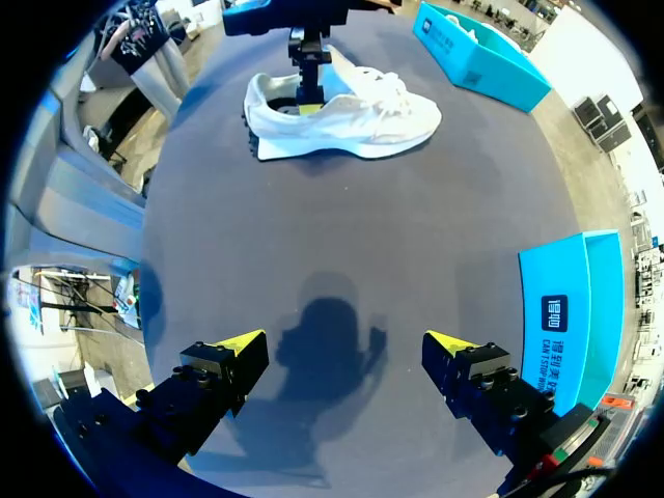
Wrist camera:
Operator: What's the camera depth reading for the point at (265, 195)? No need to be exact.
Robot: Approximately 28 centimetres.
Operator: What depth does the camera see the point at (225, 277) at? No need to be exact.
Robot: Approximately 25 centimetres.
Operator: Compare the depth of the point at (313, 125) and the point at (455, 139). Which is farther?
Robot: The point at (455, 139).
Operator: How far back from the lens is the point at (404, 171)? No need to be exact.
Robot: Approximately 30 centimetres.
